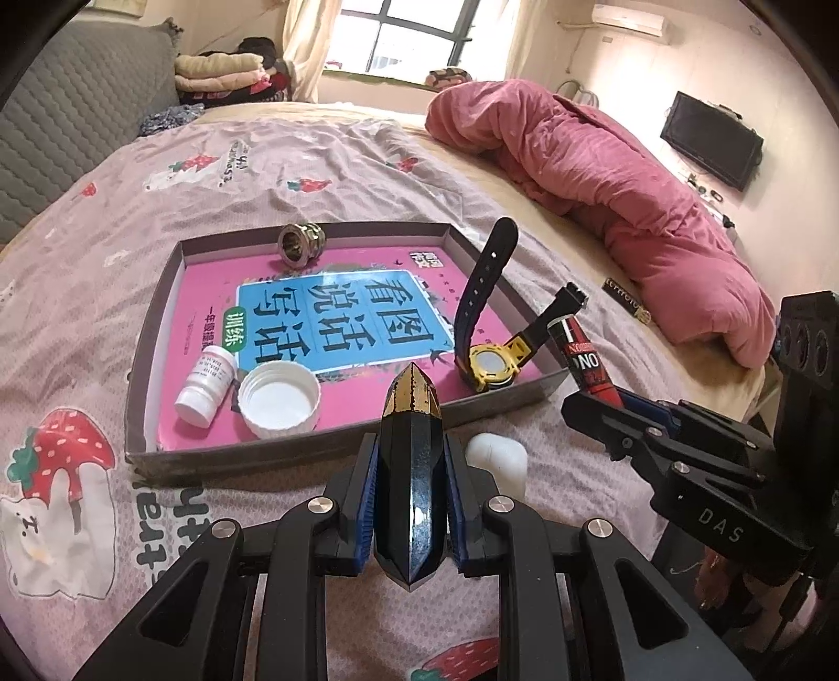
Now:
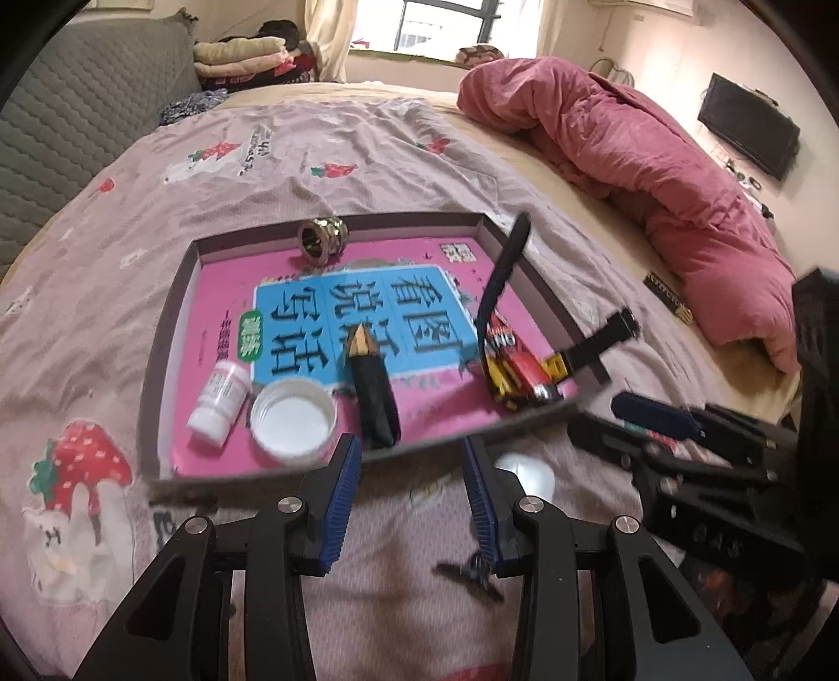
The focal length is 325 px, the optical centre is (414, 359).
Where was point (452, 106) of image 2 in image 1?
[420, 128]
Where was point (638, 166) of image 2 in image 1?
[597, 181]
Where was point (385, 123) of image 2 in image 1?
[356, 143]
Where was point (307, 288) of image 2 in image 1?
[287, 287]
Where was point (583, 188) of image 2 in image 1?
[544, 205]
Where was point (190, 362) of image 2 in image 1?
[175, 352]
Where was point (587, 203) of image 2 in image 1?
[548, 218]
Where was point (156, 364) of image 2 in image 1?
[144, 350]
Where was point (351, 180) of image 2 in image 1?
[325, 194]
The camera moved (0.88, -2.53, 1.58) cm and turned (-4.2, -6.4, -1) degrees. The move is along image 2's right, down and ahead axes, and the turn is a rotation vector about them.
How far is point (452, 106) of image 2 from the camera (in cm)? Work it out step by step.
Same point in image 1: (420, 128)
Lens distortion: too large to triangulate
Depth ≈ 97.1 cm
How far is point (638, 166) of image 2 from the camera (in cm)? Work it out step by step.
Same point in image 1: (597, 181)
Lens distortion: too large to triangulate
Depth ≈ 39.7 cm
